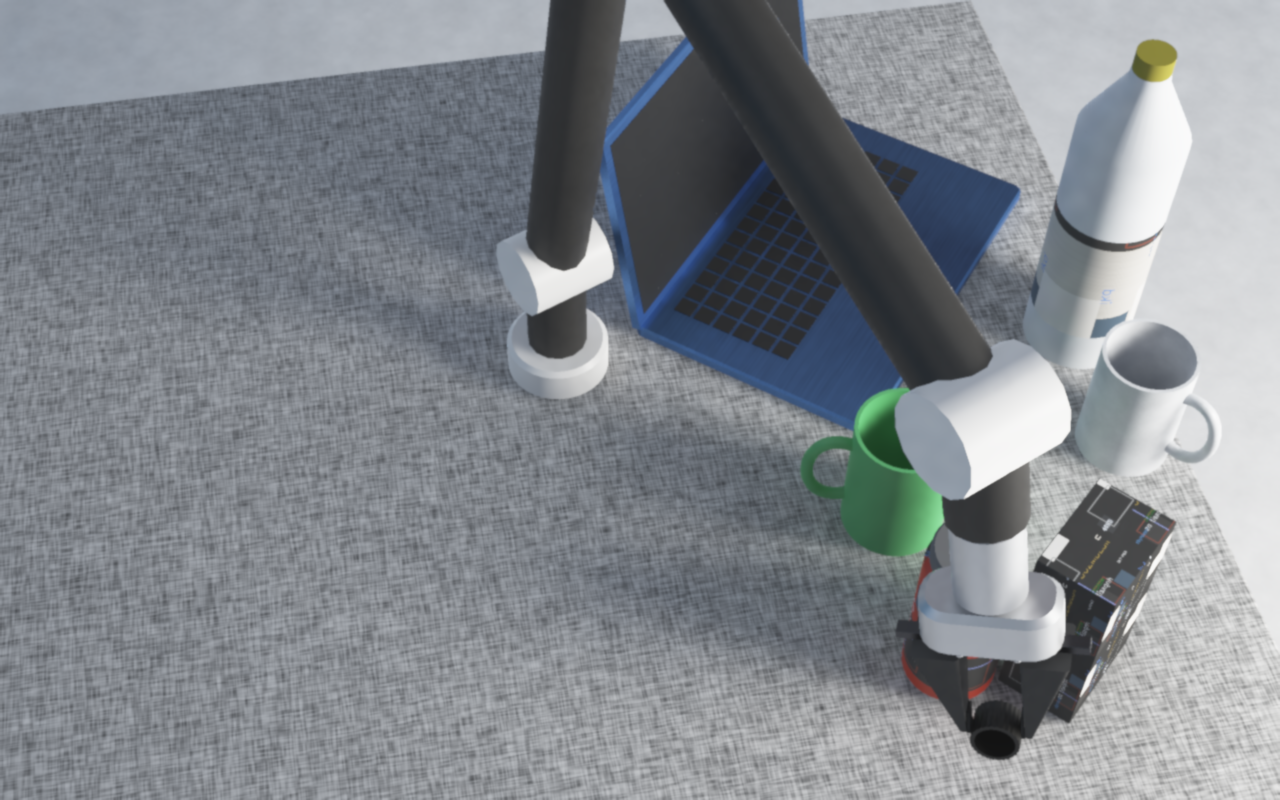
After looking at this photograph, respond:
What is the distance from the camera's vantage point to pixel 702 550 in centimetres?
144.0

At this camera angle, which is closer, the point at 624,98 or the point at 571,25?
the point at 571,25

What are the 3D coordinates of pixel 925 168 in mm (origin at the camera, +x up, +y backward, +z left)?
(214, -1695, -264)

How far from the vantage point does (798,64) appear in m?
1.03

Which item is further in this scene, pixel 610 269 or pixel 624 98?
pixel 624 98

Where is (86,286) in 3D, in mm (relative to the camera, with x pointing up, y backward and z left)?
(100, -1607, 486)

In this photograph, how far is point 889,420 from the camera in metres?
1.43

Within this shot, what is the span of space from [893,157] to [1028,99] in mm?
1277

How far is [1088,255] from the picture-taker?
4.787ft

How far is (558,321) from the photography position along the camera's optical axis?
1.48m

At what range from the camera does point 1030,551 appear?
1.44 meters

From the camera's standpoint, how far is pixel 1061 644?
1080mm

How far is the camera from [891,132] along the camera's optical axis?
174.2 cm

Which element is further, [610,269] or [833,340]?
[833,340]

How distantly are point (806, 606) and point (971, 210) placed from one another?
45.1 centimetres

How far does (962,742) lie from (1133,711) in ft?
0.43

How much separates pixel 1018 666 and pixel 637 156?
50.0cm
